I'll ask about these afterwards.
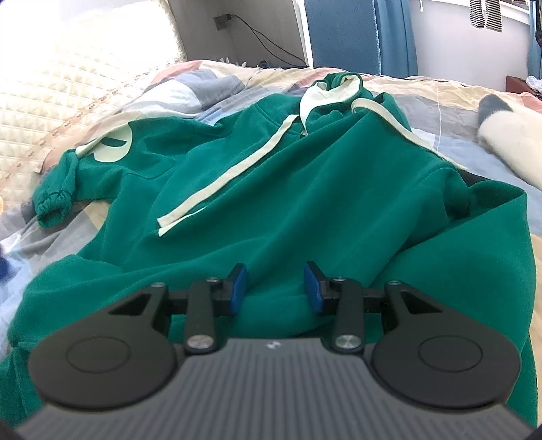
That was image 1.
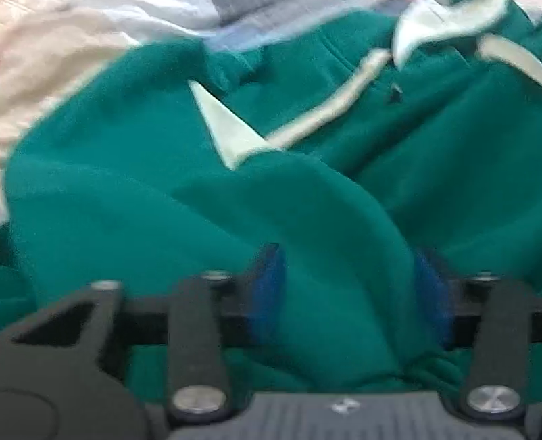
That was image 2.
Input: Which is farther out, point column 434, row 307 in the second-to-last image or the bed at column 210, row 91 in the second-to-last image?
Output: Comparing point column 434, row 307 in the second-to-last image with the bed at column 210, row 91 in the second-to-last image, the object at greater depth is the bed at column 210, row 91 in the second-to-last image.
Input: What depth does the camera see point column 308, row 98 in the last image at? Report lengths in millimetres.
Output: The range from the camera to point column 308, row 98 in the last image is 397 mm.
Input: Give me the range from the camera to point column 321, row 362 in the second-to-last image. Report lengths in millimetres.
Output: The scene depth at point column 321, row 362 in the second-to-last image is 49 mm.
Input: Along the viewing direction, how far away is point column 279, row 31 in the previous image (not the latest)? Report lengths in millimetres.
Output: By my estimate, point column 279, row 31 in the previous image (not the latest) is 1137 mm from the camera.
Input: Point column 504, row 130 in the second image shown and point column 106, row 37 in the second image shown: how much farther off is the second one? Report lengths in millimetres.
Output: Compared with point column 504, row 130 in the second image shown, point column 106, row 37 in the second image shown is farther from the lens by 309 mm.
